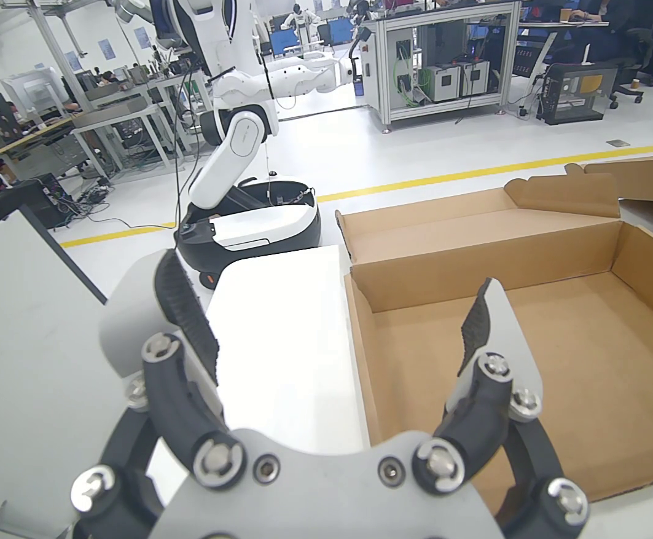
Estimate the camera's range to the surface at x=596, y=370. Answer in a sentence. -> The camera sees the surface at x=596, y=370 at a depth of 251 mm.
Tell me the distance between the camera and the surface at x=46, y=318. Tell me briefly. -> The scene depth at the surface at x=46, y=318 is 410 mm.
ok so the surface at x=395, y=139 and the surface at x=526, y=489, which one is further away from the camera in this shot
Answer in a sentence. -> Of the pair the surface at x=395, y=139 and the surface at x=526, y=489, the one farther out is the surface at x=395, y=139.
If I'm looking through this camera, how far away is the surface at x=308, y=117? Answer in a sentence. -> As far as I can tell, the surface at x=308, y=117 is 3655 mm from the camera.
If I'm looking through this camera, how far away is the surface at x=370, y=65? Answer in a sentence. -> Seen from the camera, the surface at x=370, y=65 lies at a depth of 2734 mm.
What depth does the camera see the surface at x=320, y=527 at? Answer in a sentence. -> The range from the camera to the surface at x=320, y=527 is 49 mm.
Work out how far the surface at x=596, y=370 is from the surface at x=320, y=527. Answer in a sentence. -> From the surface at x=596, y=370 to the surface at x=320, y=527 it is 320 mm.
